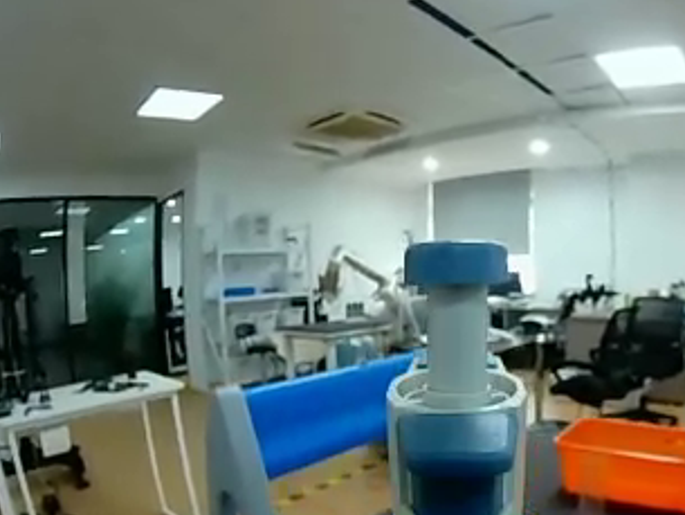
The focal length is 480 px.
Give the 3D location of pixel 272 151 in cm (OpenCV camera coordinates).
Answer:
(-82.6, -121.7, 537.6)

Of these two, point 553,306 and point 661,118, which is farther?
point 553,306

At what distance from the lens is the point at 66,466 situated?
2.722 meters

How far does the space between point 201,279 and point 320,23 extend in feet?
9.899

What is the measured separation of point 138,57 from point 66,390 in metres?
2.178

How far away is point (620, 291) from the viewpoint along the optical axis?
4696 mm

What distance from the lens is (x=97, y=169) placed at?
521.2cm

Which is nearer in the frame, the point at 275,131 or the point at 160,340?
the point at 275,131

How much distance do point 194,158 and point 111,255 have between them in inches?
63.79

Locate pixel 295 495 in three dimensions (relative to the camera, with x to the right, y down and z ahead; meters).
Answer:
(-0.293, 1.218, 2.279)

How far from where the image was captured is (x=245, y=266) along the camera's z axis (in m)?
5.082

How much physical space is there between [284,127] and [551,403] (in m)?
3.487

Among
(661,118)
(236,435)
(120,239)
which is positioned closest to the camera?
(236,435)

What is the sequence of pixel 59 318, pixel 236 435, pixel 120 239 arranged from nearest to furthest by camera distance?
pixel 236 435 → pixel 59 318 → pixel 120 239

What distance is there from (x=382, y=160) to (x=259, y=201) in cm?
144.8

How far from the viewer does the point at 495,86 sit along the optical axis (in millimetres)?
3502

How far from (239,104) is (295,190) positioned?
1808 mm

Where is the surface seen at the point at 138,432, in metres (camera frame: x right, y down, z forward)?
(-1.732, 1.301, 3.462)

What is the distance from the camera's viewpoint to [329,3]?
2431 millimetres

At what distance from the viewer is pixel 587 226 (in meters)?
5.088

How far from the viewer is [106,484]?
2450 millimetres

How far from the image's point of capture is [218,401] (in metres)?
0.322

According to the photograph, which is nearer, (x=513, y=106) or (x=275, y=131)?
(x=513, y=106)
